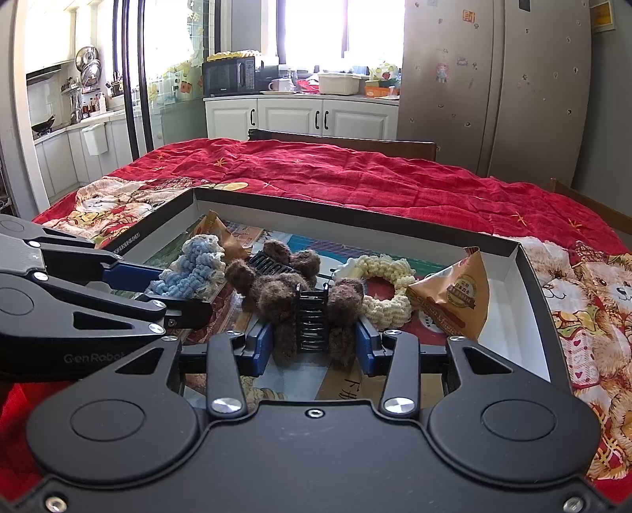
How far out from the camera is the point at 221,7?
1.658 m

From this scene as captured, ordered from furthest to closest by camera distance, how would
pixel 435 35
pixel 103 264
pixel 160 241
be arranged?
pixel 435 35 > pixel 160 241 > pixel 103 264

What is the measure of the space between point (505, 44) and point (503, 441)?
1.398m

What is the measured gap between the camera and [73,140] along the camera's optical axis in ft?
7.740

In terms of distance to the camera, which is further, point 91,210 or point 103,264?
point 91,210

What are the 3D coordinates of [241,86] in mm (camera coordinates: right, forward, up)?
(-482, 1699, 1073)

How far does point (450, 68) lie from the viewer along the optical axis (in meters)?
0.966

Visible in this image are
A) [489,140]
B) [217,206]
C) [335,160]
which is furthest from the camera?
[489,140]

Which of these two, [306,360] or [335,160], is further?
[335,160]

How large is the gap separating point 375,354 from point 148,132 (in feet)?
6.448

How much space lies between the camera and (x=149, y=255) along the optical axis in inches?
9.32

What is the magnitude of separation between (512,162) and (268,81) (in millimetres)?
1588

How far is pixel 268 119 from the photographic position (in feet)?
5.734

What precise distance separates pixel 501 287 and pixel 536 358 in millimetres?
87

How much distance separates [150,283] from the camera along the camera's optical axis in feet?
0.561

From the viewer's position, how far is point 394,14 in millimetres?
1485

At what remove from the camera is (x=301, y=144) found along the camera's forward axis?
529mm

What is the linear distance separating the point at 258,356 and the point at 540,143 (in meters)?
1.425

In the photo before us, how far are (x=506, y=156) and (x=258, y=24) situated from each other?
1.947 metres

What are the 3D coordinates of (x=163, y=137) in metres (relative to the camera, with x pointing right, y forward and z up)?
(-1.066, 1.785, 0.784)

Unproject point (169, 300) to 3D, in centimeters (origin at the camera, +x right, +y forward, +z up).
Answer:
(-7.9, 14.7, -2.9)

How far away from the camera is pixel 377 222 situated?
24.0cm

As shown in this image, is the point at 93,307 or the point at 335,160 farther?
the point at 335,160
